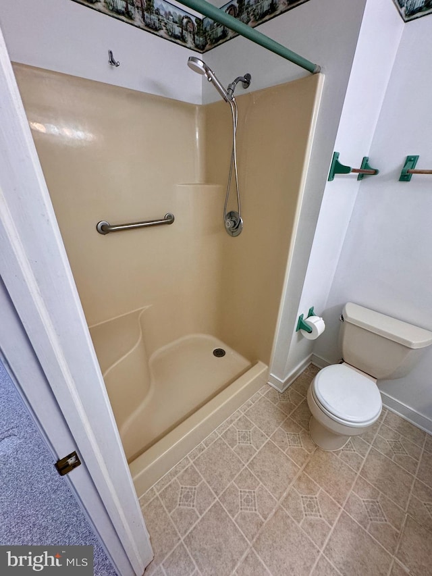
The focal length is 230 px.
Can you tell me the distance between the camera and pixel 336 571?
0.92 metres

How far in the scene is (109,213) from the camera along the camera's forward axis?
52.4 inches

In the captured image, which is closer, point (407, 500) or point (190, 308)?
point (407, 500)

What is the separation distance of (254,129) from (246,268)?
2.59 feet

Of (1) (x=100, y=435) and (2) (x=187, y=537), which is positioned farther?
(2) (x=187, y=537)

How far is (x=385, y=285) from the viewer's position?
1.37m

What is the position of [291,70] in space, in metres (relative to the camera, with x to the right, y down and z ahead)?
(0.33, -0.96, 1.02)

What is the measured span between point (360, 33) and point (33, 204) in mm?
1221

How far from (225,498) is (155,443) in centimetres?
42

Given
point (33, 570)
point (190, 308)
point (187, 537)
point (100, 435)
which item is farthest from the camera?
point (190, 308)

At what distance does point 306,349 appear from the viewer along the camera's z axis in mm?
1728

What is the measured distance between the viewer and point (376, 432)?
1.42m

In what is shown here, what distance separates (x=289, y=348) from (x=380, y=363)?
504 mm

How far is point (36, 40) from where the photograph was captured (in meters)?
0.96

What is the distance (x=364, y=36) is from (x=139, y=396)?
194 centimetres

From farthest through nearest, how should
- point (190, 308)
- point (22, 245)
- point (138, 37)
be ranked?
1. point (190, 308)
2. point (138, 37)
3. point (22, 245)

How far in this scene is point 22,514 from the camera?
106 cm

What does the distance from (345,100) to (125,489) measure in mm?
1552

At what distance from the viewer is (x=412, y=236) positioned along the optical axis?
1219 mm

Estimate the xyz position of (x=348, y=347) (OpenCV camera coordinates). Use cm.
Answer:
(83, 37, 145)

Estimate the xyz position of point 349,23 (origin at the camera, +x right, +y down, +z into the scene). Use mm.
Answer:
(486, -957, 836)

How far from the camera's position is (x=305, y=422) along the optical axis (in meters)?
1.46
